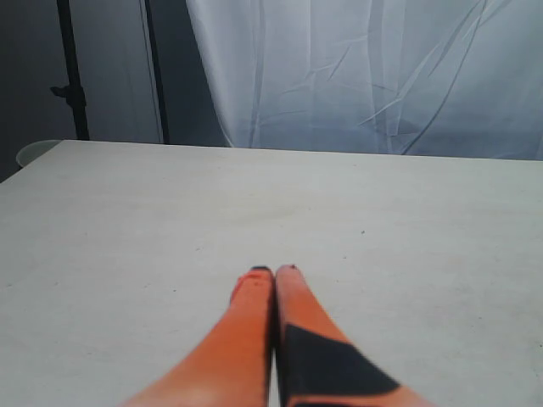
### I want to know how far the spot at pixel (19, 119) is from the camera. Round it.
99 centimeters

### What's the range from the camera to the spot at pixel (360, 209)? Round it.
53 centimeters

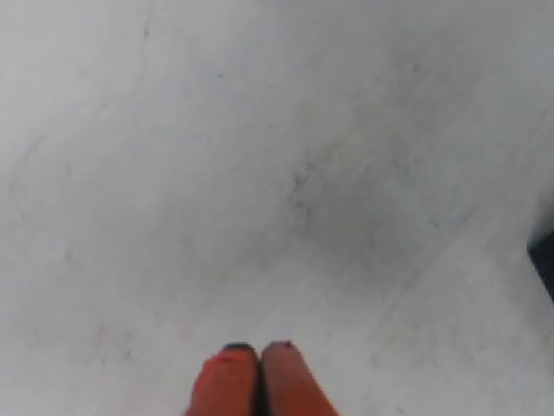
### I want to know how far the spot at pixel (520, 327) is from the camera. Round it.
19 centimeters

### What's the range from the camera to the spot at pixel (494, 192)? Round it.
19 centimeters

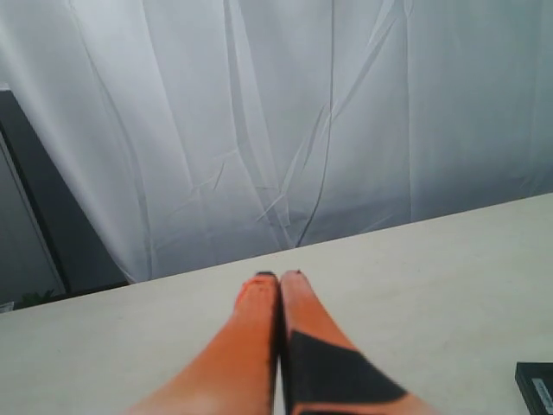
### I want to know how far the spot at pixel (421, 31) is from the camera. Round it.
72 centimeters

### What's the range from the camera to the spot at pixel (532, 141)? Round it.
84 centimeters

